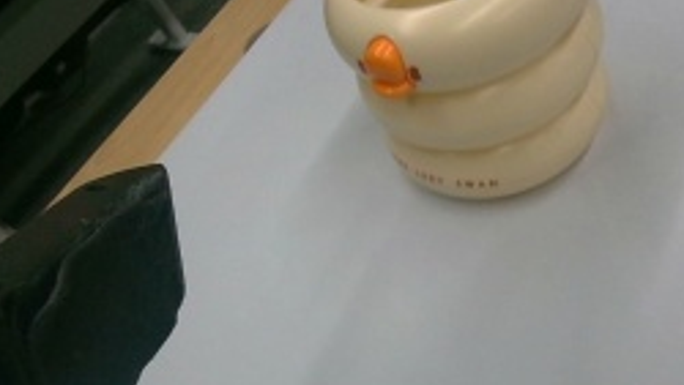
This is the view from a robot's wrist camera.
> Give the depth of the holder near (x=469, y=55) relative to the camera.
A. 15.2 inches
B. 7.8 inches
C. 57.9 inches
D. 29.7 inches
B. 7.8 inches
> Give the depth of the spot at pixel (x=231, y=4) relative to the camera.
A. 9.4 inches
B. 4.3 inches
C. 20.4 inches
C. 20.4 inches
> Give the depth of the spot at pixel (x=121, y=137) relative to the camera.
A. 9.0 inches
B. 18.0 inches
B. 18.0 inches
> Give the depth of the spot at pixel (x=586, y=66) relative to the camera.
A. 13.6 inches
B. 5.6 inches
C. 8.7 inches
C. 8.7 inches
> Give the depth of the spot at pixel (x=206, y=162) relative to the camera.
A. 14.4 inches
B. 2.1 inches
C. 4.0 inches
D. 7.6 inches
A. 14.4 inches
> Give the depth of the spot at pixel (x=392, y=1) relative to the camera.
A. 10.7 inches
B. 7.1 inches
A. 10.7 inches
